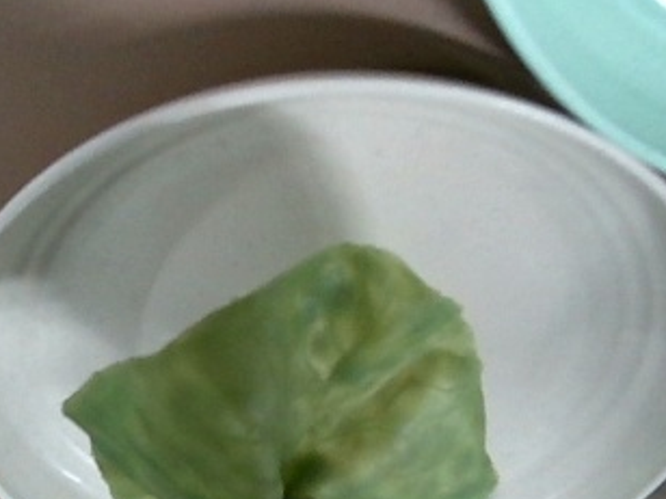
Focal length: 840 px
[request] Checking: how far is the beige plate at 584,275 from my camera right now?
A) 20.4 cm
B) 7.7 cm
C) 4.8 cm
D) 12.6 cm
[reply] A
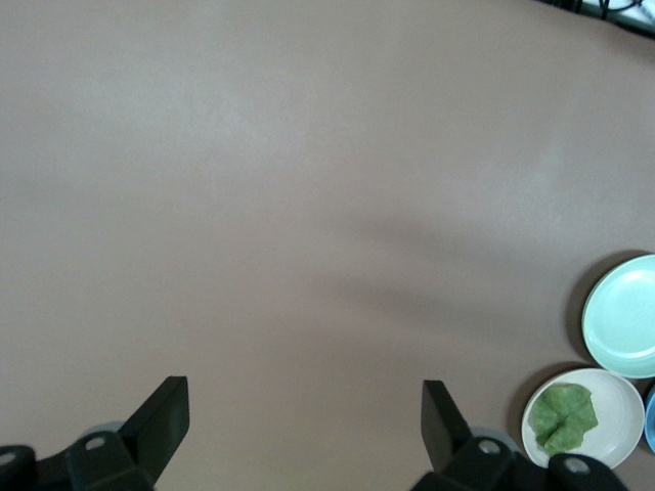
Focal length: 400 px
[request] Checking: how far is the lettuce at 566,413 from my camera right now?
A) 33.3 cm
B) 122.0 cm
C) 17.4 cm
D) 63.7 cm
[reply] D
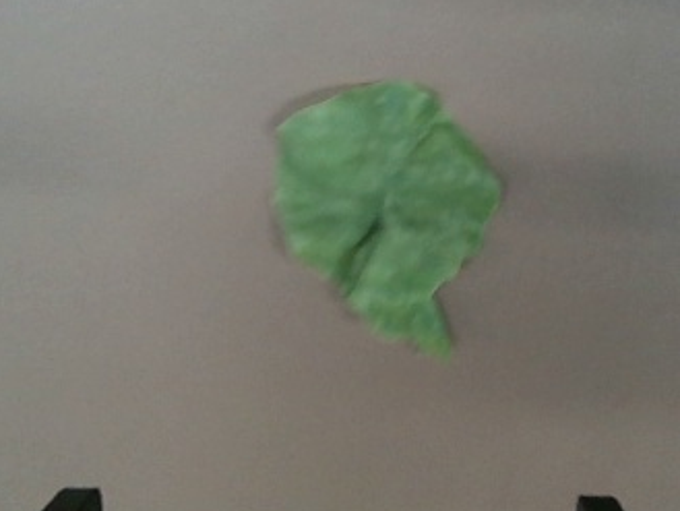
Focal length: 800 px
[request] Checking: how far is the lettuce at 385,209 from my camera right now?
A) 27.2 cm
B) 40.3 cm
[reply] B
